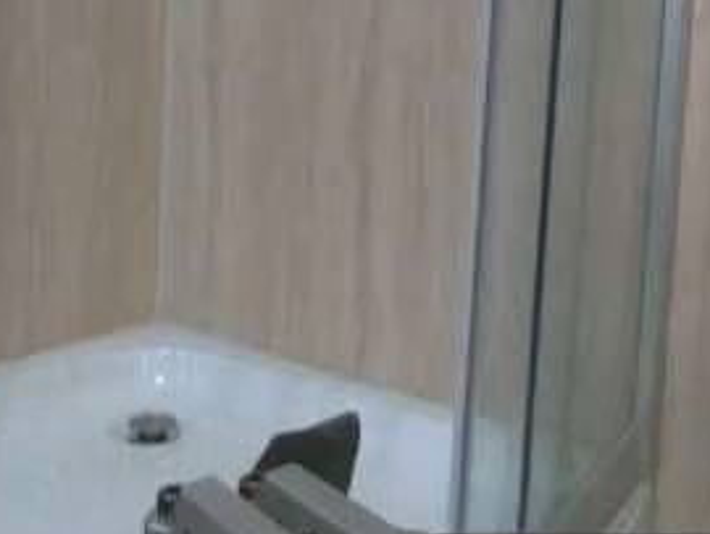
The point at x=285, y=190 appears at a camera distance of 1.4 metres.
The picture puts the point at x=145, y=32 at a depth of 1.4 metres.
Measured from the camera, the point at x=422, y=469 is 1.2 metres away.
